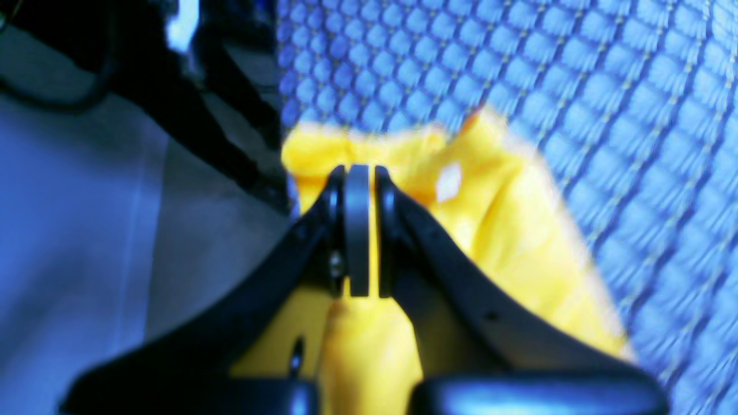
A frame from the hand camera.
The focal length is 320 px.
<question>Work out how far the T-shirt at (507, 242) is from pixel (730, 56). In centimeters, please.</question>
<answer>18.2 centimeters</answer>
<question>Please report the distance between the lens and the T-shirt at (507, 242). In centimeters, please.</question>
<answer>18.7 centimeters</answer>
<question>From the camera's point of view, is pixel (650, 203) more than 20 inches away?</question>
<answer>no</answer>
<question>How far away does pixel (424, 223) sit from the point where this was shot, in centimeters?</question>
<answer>8.7 centimeters</answer>
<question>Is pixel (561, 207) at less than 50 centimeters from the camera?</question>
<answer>yes</answer>
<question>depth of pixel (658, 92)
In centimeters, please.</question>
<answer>19.5 centimeters</answer>
